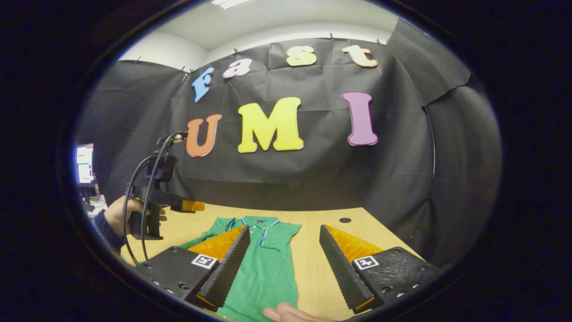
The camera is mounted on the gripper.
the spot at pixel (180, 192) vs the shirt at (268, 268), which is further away Given the spot at pixel (180, 192) and the shirt at (268, 268), the farther one from the lens is the spot at pixel (180, 192).
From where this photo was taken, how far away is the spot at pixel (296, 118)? Relative to the camera, the spot at pixel (296, 118) sits at a depth of 0.677 meters.
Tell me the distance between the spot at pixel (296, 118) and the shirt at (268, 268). Measured in 3D, the distance from the spot at pixel (296, 118) to the shirt at (268, 268) is 0.709 meters.
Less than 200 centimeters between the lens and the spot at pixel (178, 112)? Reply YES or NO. YES
